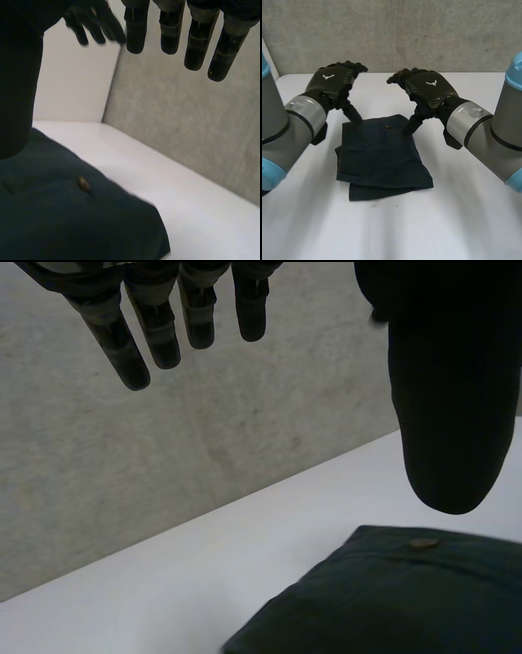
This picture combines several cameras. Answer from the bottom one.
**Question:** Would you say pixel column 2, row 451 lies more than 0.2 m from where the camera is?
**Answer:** Yep.

